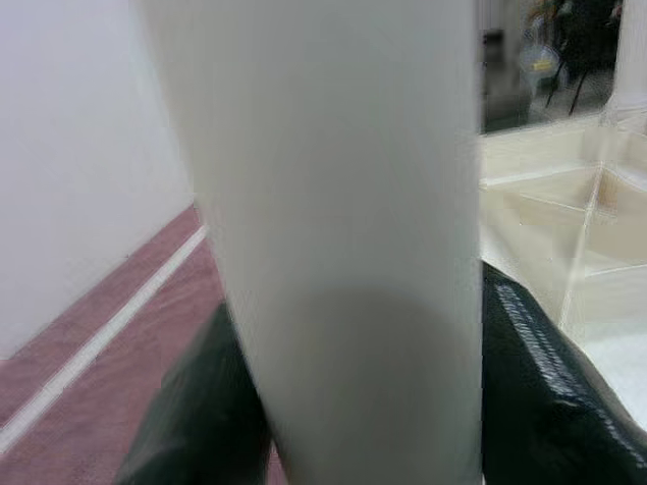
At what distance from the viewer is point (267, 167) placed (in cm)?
6.1

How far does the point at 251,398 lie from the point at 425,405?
0.025m

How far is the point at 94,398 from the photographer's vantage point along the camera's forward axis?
1.040 feet

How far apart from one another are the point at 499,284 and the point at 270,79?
4.9 cm

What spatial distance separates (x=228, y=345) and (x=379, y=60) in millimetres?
46

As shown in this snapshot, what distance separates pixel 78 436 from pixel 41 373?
111 millimetres

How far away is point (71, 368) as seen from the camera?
0.358 metres

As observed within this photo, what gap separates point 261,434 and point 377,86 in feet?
0.173

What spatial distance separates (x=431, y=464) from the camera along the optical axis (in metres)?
0.061

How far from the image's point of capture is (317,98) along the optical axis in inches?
2.24

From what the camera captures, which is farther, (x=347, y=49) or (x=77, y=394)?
(x=77, y=394)

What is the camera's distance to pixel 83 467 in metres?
0.263

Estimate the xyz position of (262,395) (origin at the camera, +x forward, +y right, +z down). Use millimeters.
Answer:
(62, -9, 23)

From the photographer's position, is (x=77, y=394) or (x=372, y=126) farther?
(x=77, y=394)

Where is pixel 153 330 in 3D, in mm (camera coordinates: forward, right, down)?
(382, -156, 81)

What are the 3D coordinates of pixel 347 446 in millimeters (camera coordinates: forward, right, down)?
(60, 4, 30)

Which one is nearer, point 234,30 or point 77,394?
point 234,30

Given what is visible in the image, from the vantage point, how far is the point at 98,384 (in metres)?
0.332

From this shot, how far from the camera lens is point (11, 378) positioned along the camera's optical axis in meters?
0.367

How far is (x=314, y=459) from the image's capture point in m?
0.062
